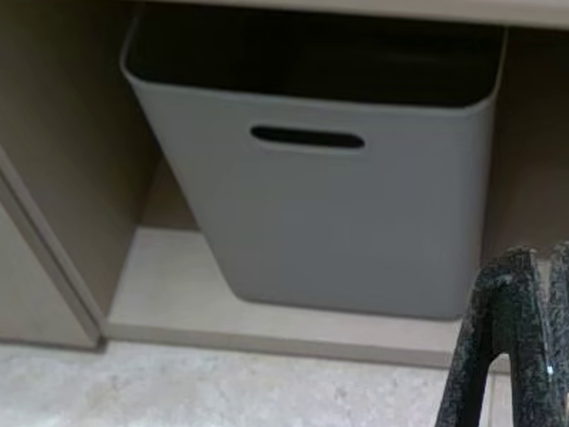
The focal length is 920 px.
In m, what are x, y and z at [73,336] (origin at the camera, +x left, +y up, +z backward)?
(0.191, -0.115, -0.903)

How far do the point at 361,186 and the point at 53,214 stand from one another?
260 millimetres

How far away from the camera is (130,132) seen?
932 millimetres

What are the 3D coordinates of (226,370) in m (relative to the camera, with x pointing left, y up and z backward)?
(0.053, -0.150, -0.902)

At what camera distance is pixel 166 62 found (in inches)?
28.24

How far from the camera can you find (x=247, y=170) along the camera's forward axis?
2.322 feet

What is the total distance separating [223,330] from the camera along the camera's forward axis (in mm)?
890

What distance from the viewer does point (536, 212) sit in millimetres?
919

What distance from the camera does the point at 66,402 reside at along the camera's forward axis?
0.91 meters

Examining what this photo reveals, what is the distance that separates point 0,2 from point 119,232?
11.29 inches

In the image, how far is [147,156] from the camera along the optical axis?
0.98 m

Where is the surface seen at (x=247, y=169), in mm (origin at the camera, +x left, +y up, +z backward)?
(24, 32, -704)

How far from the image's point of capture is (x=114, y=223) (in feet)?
2.98

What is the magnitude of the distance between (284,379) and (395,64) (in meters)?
0.32

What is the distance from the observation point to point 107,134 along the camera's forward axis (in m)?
0.88
